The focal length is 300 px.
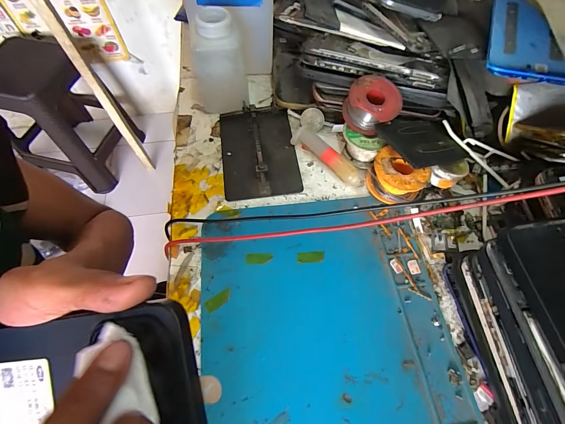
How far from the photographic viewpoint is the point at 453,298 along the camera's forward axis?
256 mm

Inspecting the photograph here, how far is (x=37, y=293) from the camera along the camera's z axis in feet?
0.424

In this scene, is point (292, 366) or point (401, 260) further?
point (401, 260)

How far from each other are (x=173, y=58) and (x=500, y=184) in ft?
4.856

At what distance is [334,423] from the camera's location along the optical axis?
0.693 feet

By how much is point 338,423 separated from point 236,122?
0.300 metres

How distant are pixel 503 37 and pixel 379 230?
0.203 meters

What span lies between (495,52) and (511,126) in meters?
0.086

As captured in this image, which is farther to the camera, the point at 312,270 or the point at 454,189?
the point at 454,189

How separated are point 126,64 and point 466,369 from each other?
166.3cm

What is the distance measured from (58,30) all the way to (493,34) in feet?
3.517

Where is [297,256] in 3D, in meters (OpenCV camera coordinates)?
(0.014, 0.041, 0.269)

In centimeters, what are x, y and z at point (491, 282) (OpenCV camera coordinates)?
(14.1, 4.8, 20.0)

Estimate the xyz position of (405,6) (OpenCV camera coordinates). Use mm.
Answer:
(121, -201, 290)

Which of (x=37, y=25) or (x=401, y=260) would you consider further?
(x=37, y=25)

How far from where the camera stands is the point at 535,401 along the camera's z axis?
17.8 cm

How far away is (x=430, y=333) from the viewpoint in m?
0.241

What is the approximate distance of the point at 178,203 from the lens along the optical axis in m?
0.294

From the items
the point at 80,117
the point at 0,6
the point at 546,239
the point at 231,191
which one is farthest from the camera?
the point at 80,117

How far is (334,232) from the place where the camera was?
281mm

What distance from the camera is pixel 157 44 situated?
1332 mm

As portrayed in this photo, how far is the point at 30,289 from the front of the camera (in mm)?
130

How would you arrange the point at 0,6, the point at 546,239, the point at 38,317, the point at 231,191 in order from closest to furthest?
the point at 38,317
the point at 546,239
the point at 231,191
the point at 0,6
